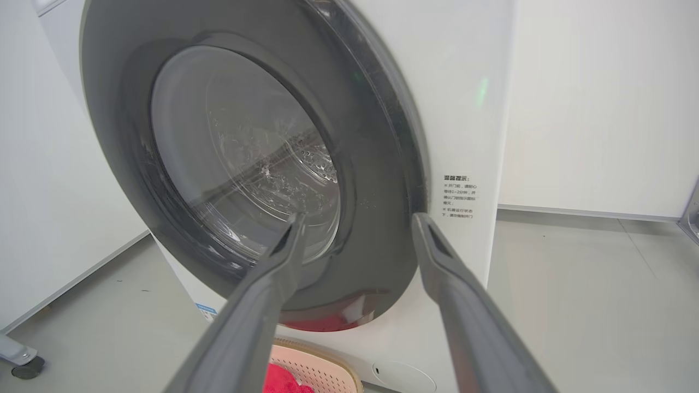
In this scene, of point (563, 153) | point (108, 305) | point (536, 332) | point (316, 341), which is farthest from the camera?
point (108, 305)

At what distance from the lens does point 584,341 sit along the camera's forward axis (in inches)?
21.04

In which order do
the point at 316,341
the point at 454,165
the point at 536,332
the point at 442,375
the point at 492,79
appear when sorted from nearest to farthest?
the point at 492,79, the point at 454,165, the point at 442,375, the point at 316,341, the point at 536,332

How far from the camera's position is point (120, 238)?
90.7 centimetres

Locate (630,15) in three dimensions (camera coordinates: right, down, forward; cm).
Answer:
(54.4, -35.0, 48.1)

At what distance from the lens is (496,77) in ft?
0.576

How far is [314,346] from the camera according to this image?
1.514 feet

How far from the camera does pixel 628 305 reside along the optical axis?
23.25 inches

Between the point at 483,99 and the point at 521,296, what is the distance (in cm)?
64.9

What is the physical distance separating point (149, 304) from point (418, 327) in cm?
78.8

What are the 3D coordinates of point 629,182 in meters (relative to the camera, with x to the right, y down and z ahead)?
(0.688, -0.034, 0.632)

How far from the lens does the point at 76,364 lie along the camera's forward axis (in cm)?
59.5

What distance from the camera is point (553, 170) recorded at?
2.284ft

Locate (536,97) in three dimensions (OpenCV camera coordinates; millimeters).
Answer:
(448, -235, 631)

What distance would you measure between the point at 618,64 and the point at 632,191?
12.49 inches

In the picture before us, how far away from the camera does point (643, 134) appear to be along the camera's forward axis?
0.572 meters

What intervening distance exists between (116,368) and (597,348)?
3.370 ft

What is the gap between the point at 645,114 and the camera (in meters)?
0.553

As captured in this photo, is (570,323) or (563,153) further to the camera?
(563,153)

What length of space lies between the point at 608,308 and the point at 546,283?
128mm

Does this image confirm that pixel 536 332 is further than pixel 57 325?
No

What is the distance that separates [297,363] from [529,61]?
2.579 feet

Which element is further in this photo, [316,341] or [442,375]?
[316,341]
